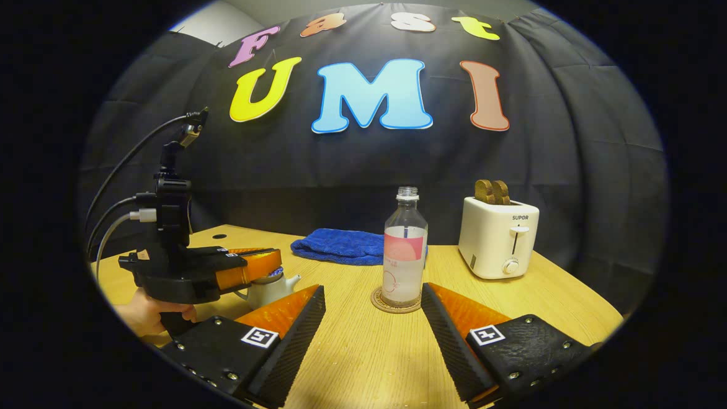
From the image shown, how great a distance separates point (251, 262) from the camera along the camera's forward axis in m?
0.189

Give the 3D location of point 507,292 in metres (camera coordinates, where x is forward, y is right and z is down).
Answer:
(0.246, 0.251, 0.176)

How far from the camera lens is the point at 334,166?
546 mm

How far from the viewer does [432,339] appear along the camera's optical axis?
178 millimetres

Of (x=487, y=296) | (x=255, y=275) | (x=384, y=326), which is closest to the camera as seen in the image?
(x=255, y=275)

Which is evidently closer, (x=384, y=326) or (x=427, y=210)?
(x=384, y=326)

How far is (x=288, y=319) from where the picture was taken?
0.288ft

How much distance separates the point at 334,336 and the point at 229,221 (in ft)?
2.207

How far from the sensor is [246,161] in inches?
23.70

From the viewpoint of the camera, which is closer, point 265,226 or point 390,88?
point 390,88

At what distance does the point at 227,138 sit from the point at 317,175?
1.503ft

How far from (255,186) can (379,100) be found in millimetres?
508

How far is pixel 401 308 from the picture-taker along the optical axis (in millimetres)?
246

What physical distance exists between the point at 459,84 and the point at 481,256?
576mm

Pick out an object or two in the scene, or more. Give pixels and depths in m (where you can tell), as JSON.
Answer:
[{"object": "round coaster", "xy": [394, 309], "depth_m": 0.245}, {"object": "wooden table", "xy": [358, 365]}, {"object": "white toaster", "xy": [497, 235], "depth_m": 0.278}, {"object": "blue towel", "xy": [339, 246], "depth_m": 0.442}, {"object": "white teapot", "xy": [268, 290], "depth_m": 0.209}, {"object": "clear water bottle", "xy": [404, 257]}]

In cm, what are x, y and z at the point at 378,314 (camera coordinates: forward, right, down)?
(24.1, 1.9, 17.8)

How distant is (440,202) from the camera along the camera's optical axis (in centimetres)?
51.6

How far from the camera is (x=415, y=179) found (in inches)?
20.34
